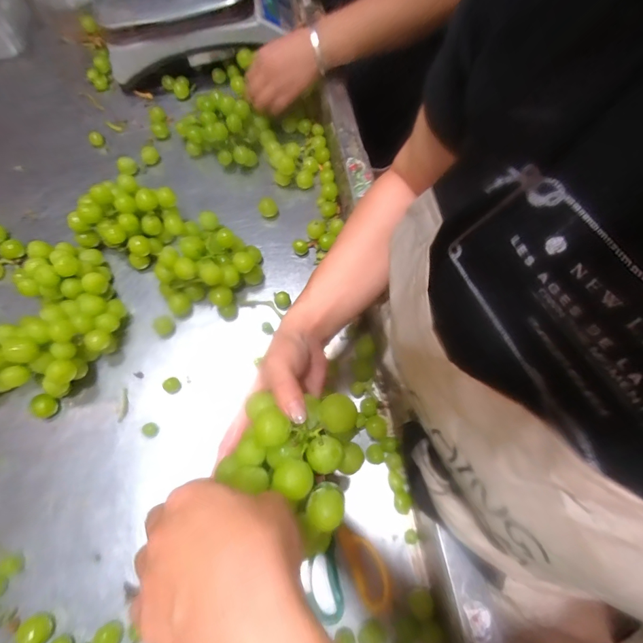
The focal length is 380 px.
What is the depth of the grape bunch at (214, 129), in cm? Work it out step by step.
Endpoints: (175, 129), (260, 129)
Physical span: about 13.0 cm
Span in the image = 260 - 175 = 85 px
Distance = focal length * physical span / span in the image = 380 * 13.0 / 85 = 58.1 cm
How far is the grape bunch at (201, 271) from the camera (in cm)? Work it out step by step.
Endpoints: (153, 268), (262, 268)
Physical span: about 14.5 cm
Span in the image = 262 - 153 = 109 px
Distance = focal length * physical span / span in the image = 380 * 14.5 / 109 = 50.6 cm
